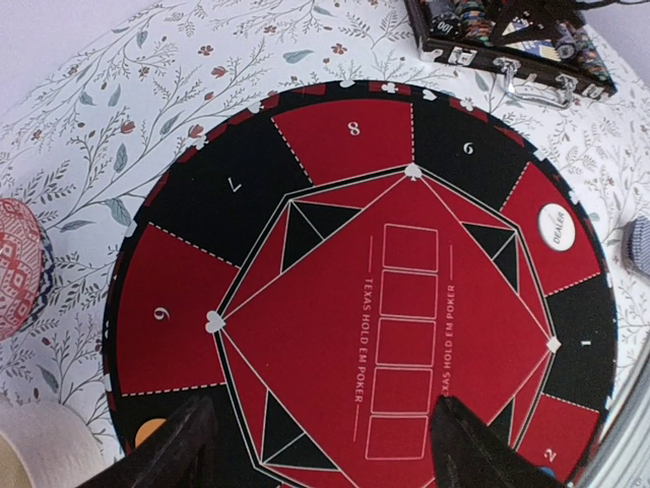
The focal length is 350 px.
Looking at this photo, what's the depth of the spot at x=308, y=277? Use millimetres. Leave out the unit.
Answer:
256
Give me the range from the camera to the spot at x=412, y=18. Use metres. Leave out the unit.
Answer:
0.339
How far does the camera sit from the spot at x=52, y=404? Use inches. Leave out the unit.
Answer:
8.2
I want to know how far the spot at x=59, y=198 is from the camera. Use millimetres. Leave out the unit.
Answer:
262
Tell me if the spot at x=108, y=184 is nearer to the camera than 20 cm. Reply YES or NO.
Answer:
NO
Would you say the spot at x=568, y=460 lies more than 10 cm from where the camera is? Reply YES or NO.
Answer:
YES
